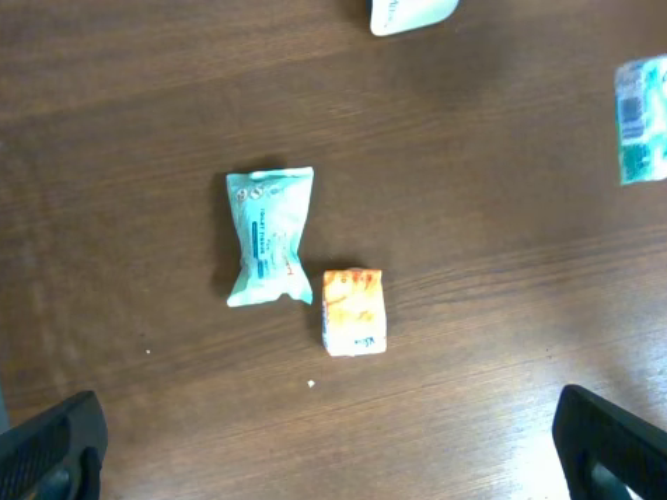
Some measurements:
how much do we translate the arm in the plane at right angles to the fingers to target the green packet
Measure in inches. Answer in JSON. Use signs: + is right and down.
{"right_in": 8.1, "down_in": -1.7}

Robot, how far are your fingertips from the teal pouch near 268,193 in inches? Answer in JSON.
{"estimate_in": 12.4}

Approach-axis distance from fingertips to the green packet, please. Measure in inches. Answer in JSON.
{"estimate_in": 9.2}

